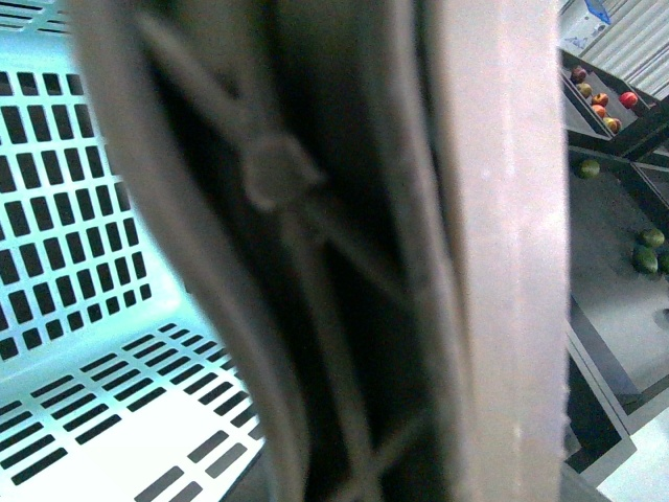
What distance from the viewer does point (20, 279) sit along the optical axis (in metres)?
0.255

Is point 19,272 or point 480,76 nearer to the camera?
point 480,76

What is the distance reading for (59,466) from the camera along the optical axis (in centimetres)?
20.9

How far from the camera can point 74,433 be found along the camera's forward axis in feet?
0.746

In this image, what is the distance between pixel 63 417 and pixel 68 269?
0.097 meters

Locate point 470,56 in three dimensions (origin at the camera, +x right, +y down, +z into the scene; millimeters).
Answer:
(22, -31, 68)

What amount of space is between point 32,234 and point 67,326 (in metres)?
0.068

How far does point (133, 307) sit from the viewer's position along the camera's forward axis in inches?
12.58

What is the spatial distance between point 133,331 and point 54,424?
8.9cm

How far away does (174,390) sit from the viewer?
259mm

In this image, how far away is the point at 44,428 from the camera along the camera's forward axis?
0.231 metres

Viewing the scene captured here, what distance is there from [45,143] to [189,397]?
180 millimetres

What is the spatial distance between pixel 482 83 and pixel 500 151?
0.038 feet

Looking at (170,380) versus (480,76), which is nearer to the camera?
(480,76)

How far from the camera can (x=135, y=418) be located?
0.239m

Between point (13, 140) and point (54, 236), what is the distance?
0.062 meters

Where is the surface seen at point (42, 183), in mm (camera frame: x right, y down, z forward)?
(-185, -40, 257)

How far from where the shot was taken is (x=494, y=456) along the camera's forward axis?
78mm

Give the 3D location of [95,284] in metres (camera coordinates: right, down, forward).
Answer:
(-0.175, 0.026, 0.296)

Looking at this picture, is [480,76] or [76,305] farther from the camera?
[76,305]

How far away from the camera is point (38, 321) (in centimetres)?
26.7
